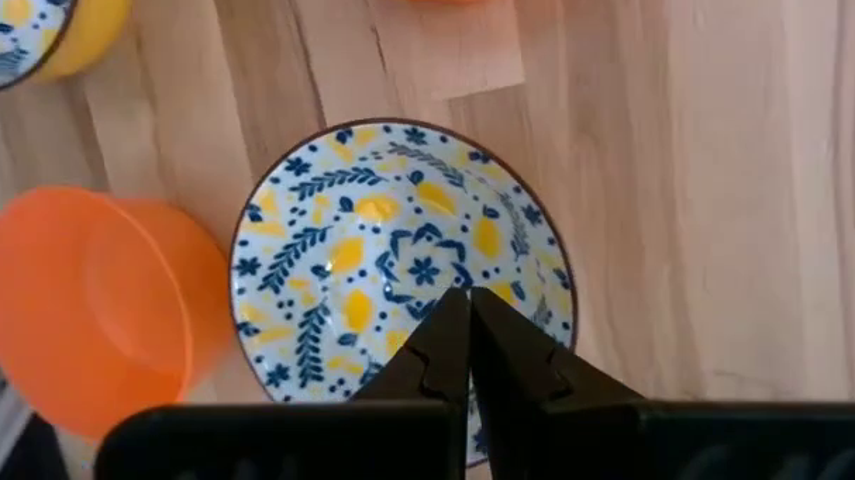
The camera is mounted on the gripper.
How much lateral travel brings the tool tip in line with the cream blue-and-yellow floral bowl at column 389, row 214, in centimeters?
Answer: 3 cm to the left.
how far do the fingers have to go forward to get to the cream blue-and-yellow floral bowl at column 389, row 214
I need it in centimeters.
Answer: About 8 cm.
